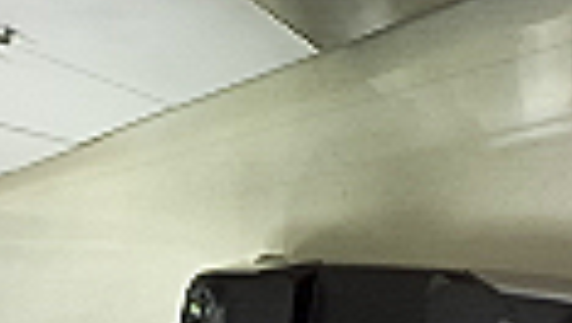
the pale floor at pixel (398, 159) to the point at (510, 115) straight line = 0.219 meters.
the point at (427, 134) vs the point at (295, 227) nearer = The point at (427, 134).
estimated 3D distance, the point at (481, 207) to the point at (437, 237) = 0.094 meters.
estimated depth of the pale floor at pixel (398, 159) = 0.882 meters.
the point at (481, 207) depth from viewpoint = 0.781 meters.
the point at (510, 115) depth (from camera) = 0.778 meters.
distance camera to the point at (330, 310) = 0.654 meters.
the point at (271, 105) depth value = 1.112 meters.
